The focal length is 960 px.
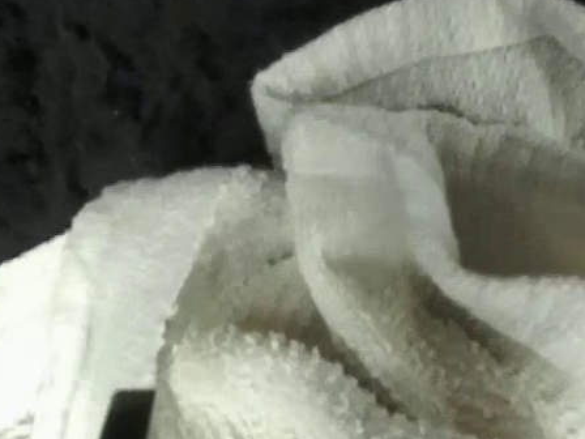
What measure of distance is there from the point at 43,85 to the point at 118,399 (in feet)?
0.352

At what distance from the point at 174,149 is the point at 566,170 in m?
0.093

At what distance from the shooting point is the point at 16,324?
25.1 cm

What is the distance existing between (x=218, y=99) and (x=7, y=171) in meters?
0.058

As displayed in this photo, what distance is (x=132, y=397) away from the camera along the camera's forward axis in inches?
5.81

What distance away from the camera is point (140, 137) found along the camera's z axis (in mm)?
235

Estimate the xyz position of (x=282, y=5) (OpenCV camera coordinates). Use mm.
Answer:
(-2, -48, 220)

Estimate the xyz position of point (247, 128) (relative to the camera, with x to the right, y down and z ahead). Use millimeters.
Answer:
(-11, -22, 232)

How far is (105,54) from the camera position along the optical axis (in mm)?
226

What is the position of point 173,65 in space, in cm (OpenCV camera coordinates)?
(-2.8, -3.6, 22.7)

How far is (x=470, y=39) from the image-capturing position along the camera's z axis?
0.675 ft

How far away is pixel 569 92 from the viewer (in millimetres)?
210

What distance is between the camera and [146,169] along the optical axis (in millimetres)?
238

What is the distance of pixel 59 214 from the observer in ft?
0.802

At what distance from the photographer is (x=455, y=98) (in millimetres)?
207
